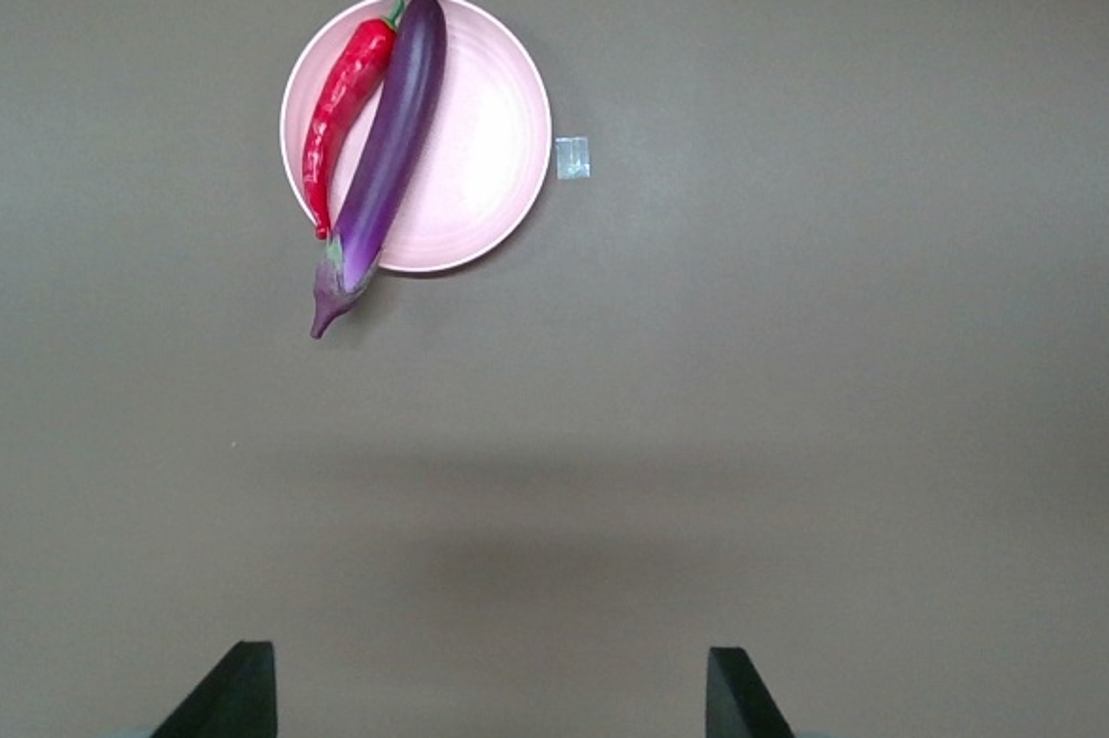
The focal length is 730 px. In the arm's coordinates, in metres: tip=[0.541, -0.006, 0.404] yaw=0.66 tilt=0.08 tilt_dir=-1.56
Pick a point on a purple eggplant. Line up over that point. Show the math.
Purple eggplant: at (403, 121)
Where the gripper would land: (552, 384)
Offset right in the image ≈ -0.100 m
Offset up in the image ≈ 0.193 m
Image right, in the arm's axes = (cos(yaw), sin(yaw)) = (cos(0.66), sin(0.66)) = (0.790, 0.613)
Image up, in the arm's axes = (-sin(yaw), cos(yaw)) = (-0.613, 0.790)
Move = offset right × image right + offset up × image up = -0.100 × (0.790, 0.613) + 0.193 × (-0.613, 0.790) = (-0.197, 0.091) m
Target = tip + move = (0.541, -0.006) + (-0.197, 0.091) = (0.344, 0.085) m
Distance to move = √((-0.197)² + 0.091²) = 0.217 m
Lined up before the move (within 0.02 m)? 0.217 ≥ 0.02, so no
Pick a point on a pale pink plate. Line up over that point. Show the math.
Pale pink plate: at (482, 168)
Where the gripper would land: (552, 384)
Offset right in the image ≈ -0.049 m
Offset up in the image ≈ 0.165 m
Image right, in the arm's axes = (cos(yaw), sin(yaw)) = (cos(0.66), sin(0.66)) = (0.790, 0.613)
Image up, in the arm's axes = (-sin(yaw), cos(yaw)) = (-0.613, 0.790)
Move = offset right × image right + offset up × image up = -0.049 × (0.790, 0.613) + 0.165 × (-0.613, 0.790) = (-0.140, 0.100) m
Target = tip + move = (0.541, -0.006) + (-0.140, 0.100) = (0.401, 0.094) m
Distance to move = √((-0.140)² + 0.100²) = 0.172 m
Lined up before the move (within 0.02 m)? 0.172 ≥ 0.02, so no
